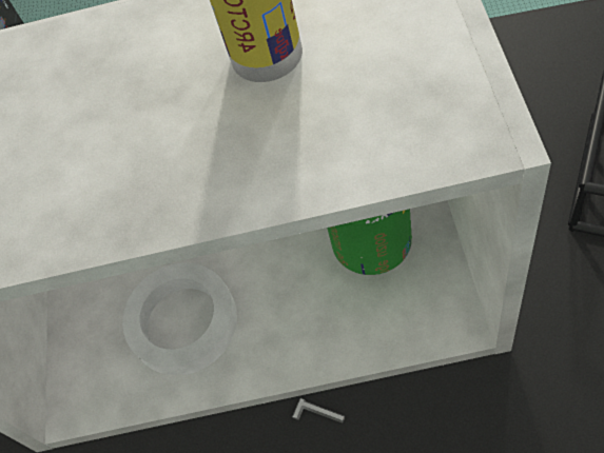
camera-to-pixel (348,69) distance: 51.9 cm
camera-to-hex key @ (316,410) distance: 71.5 cm
camera-to-pixel (538,115) distance: 85.0 cm
